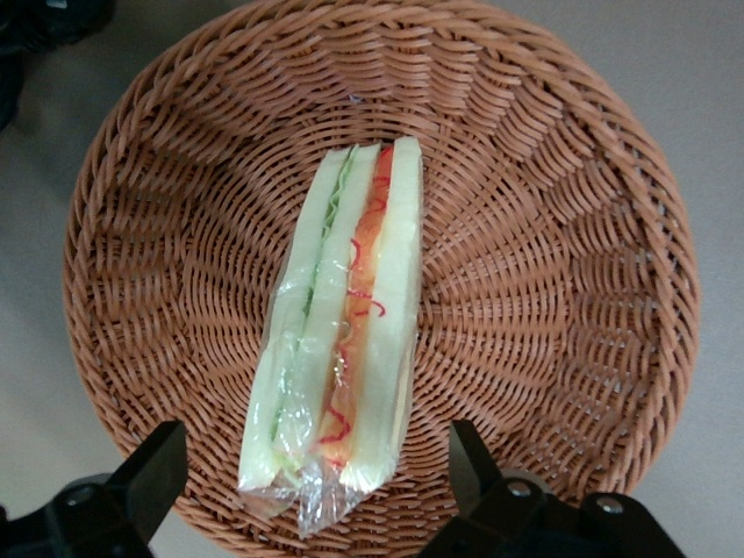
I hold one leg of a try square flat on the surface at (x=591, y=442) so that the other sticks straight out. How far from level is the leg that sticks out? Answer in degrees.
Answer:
28
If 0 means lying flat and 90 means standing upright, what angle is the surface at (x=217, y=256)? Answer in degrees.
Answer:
6
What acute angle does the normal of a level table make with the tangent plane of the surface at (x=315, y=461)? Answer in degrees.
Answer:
69
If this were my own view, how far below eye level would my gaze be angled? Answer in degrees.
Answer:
74
